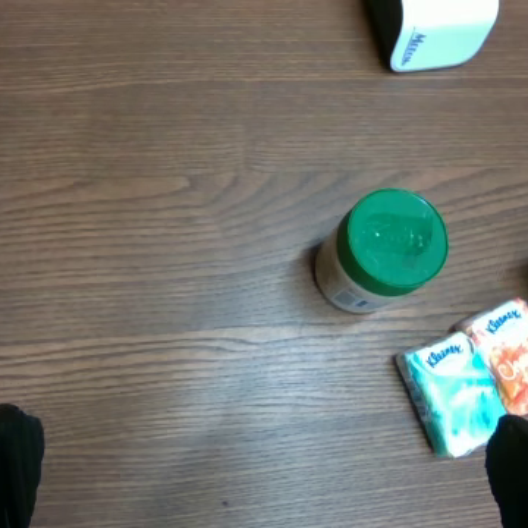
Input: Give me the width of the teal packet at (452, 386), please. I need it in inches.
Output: The teal packet at (452, 386) measures 2.3 inches across.
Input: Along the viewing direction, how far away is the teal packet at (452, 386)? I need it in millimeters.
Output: The teal packet at (452, 386) sits 326 millimeters from the camera.
